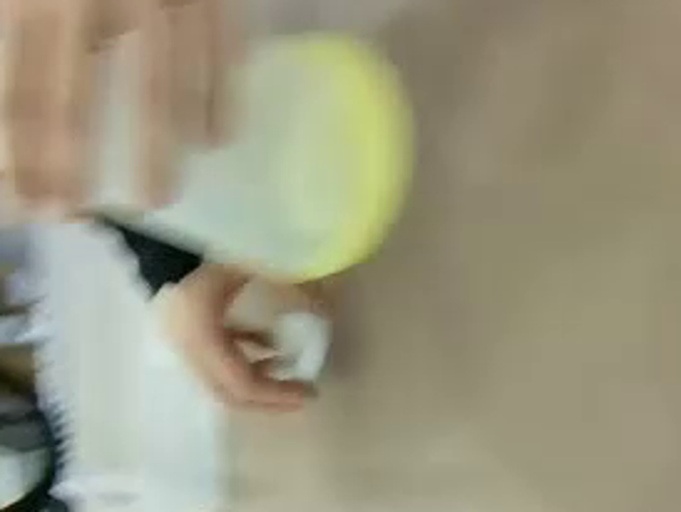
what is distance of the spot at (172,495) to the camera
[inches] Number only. 25.6
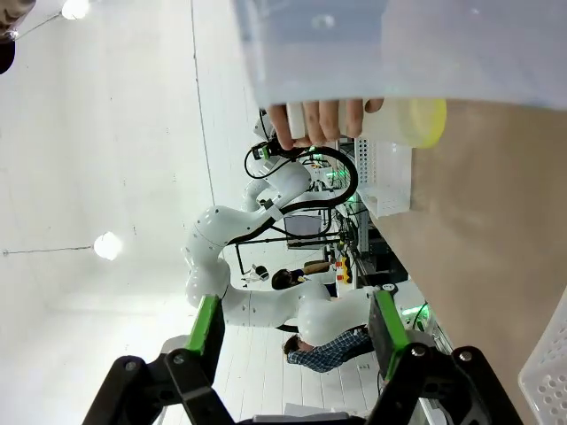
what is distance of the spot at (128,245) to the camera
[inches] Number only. 170.1
